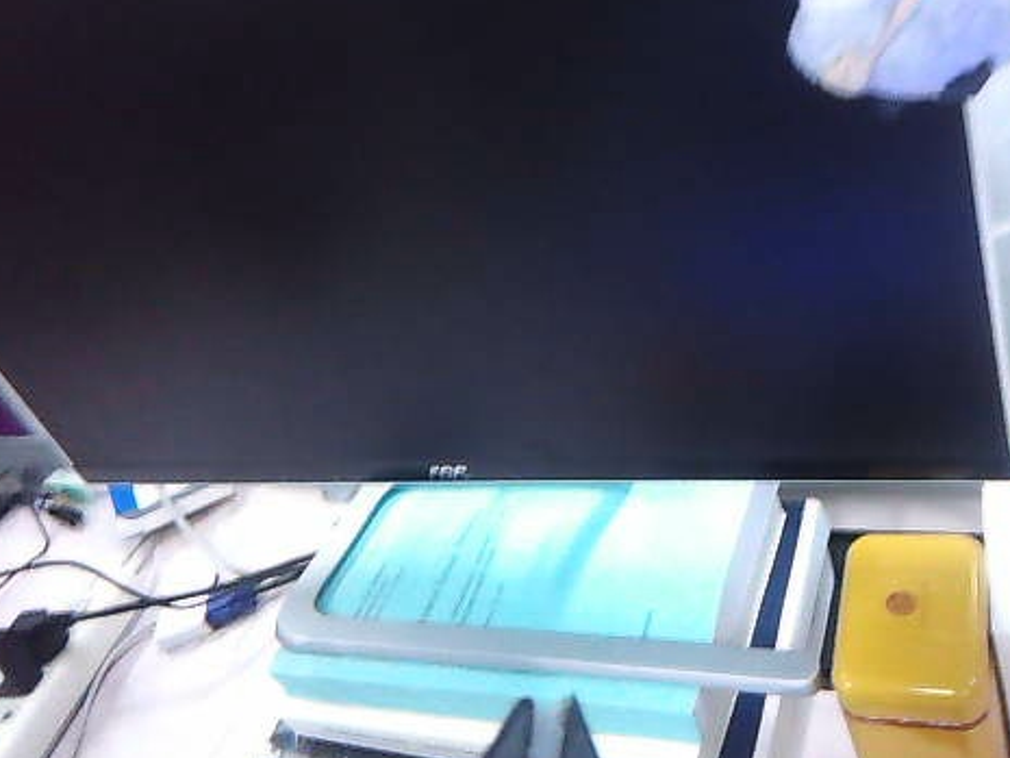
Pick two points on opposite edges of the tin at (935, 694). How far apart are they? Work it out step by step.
Physical size ≈ 6.2 cm
Edges: (840, 707), (997, 687)
Size in the image = √((997 - 840)² + (707 - 687)²) = 158 px
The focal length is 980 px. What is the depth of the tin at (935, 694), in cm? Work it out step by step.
Distance from the camera = focal length × physical size / size in the image = 980 × 6.2 / 158 = 38.5 cm
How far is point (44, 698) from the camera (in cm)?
68.6
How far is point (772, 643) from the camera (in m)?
0.523
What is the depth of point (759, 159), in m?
0.331
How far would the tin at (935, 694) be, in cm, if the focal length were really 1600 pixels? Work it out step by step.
Distance from the camera = focal length × physical size / size in the image = 1600 × 6.2 / 158 = 62.8 cm
